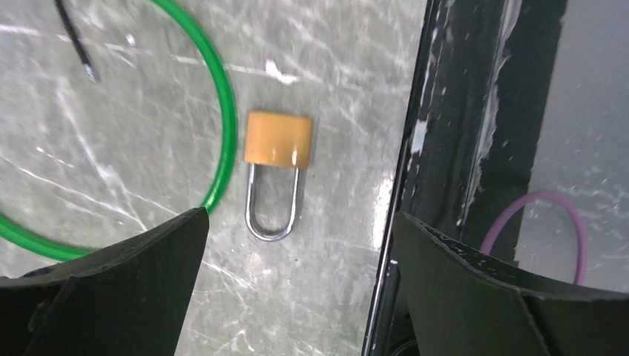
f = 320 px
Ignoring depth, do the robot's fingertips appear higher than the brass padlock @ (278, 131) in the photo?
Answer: No.
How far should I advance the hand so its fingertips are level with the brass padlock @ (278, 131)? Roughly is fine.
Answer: 12 centimetres.
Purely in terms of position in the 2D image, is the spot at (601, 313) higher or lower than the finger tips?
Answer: Lower.
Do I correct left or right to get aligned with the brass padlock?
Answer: Left.
